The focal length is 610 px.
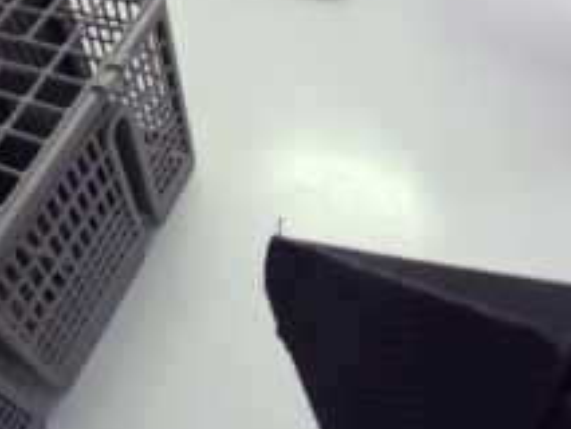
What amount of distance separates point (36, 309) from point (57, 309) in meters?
0.013

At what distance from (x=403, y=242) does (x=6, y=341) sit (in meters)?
0.193

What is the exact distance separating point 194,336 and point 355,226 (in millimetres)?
96

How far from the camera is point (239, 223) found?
0.313 m

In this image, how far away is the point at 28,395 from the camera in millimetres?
232

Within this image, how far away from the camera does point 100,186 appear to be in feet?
0.758

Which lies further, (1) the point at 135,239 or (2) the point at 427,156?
(2) the point at 427,156

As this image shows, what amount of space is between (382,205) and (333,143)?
47mm

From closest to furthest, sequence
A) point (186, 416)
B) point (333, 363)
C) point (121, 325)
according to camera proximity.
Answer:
point (333, 363), point (186, 416), point (121, 325)

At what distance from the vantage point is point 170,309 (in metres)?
0.287

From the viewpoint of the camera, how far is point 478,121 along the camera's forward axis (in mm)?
347

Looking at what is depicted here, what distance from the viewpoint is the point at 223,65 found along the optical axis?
0.375 meters

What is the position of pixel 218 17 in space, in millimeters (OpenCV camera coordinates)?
(-43, -134, 400)

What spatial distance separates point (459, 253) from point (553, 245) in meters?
0.055

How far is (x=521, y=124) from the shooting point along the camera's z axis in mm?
344

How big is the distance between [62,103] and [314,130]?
6.66 inches

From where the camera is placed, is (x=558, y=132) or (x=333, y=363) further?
(x=558, y=132)

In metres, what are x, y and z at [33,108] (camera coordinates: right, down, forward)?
(-0.086, -0.036, 0.194)

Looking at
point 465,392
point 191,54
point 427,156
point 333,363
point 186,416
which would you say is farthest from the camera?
point 191,54

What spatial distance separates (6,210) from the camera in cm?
17.3

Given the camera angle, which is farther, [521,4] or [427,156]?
[521,4]

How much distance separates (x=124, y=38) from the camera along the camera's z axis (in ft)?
0.693

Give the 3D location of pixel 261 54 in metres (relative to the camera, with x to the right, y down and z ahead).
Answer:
(-0.014, -0.100, 0.378)
